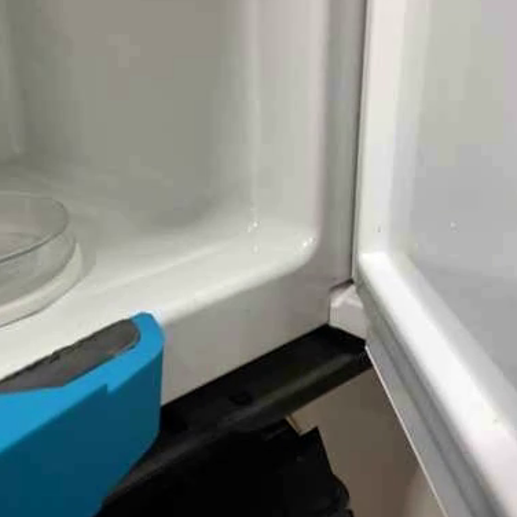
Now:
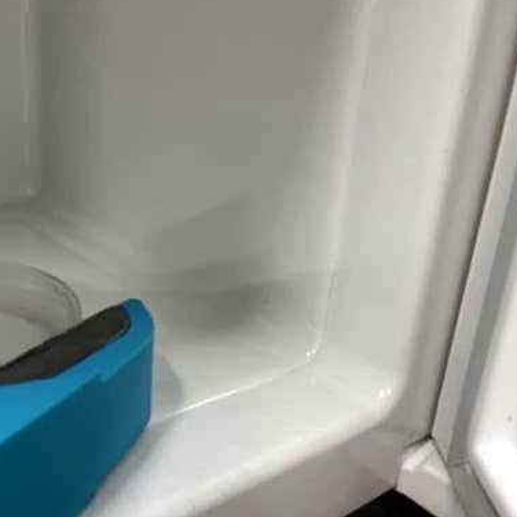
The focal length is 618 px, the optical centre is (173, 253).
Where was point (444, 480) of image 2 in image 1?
[360, 306]
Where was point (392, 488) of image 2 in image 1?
[325, 324]
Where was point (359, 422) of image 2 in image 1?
[287, 264]
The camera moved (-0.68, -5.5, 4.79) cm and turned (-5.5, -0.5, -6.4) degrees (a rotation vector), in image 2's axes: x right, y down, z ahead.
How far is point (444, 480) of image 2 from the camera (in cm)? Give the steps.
In image 1: (360, 306)
Lens distortion: small
Without the rotation = (360, 306) rotated by (5.5, 0.5, 6.4) degrees = (361, 267)
Shift in y = 267 - 480 = -213 px
Pixels from centre = 267 - 253 = 14 px
Depth = (focal length * move down - pixels from centre * move ahead) / shift = (618 * (-5.5) - 14 * 4.79) / (-213) = (-3399 - 67.06) / (-213) = -3466.06 / (-213) = 16.3 cm
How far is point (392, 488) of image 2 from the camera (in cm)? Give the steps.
In image 1: (325, 324)
Lens distortion: small
Without the rotation = (325, 324) rotated by (5.5, 0.5, 6.4) degrees = (324, 281)
Shift in y = 281 - 488 = -207 px
Pixels from centre = 281 - 253 = 28 px
Depth = (focal length * move down - pixels from centre * move ahead) / shift = (618 * (-5.5) - 28 * 4.79) / (-207) = (-3399 - 134.12) / (-207) = -3533.12 / (-207) = 17.1 cm
